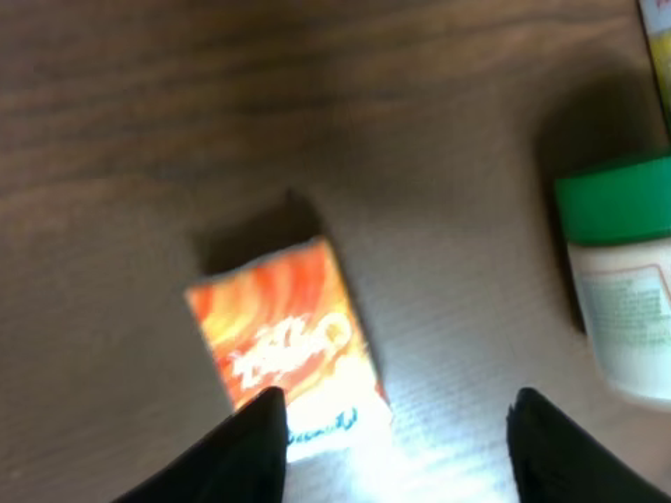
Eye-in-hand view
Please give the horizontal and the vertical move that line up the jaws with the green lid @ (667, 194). Right: 8.3 centimeters / up: 2.8 centimeters
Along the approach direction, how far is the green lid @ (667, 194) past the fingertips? 5.9 centimeters
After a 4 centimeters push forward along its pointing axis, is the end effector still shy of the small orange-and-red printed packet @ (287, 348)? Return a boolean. True
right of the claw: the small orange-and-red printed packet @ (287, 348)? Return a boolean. False
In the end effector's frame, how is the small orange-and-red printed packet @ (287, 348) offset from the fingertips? Left: 3.7 centimeters / down: 2.8 centimeters / forward: 5.7 centimeters
